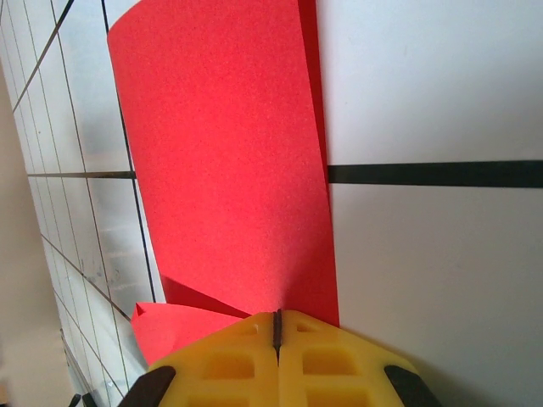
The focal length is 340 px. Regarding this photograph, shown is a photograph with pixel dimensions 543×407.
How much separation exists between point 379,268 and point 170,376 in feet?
0.150

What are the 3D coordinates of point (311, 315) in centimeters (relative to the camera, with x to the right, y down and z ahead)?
(1.1, 2.8, 8.8)

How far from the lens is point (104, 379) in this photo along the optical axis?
35.9cm

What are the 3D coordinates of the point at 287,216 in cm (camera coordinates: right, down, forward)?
(0.4, 0.2, 8.7)

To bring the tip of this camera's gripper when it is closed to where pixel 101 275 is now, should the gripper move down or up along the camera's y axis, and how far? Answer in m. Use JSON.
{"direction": "down", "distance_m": 0.021}

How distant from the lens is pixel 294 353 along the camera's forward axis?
0.068 metres

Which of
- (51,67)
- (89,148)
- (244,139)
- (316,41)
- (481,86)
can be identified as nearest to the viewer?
(481,86)

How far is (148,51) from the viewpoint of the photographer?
0.397 ft

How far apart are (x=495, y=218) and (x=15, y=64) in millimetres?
525

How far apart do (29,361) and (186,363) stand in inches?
29.06

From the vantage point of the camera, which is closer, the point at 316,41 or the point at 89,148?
the point at 316,41

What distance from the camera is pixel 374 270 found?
0.070 meters

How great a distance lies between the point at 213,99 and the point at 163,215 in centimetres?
6.6

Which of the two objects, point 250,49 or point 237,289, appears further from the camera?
point 237,289

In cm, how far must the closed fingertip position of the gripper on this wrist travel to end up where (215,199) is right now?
4.6

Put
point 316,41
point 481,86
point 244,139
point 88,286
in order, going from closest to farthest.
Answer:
1. point 481,86
2. point 316,41
3. point 244,139
4. point 88,286

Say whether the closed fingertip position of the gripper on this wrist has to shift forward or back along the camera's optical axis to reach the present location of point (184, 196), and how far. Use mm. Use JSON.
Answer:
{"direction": "forward", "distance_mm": 34}

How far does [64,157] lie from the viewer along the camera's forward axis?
0.292 metres

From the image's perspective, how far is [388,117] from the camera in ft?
0.201

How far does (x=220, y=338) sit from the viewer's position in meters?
0.075

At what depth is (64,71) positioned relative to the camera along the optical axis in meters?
0.233

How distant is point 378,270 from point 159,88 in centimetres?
10.1

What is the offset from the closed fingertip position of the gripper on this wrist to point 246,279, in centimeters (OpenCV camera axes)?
(-1.0, -1.1, 1.4)

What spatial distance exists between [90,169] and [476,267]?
0.238 meters

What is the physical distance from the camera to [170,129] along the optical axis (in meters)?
0.123

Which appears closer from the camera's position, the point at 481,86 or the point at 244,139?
the point at 481,86

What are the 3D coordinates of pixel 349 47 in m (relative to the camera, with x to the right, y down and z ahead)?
(0.015, -0.031, 0.064)
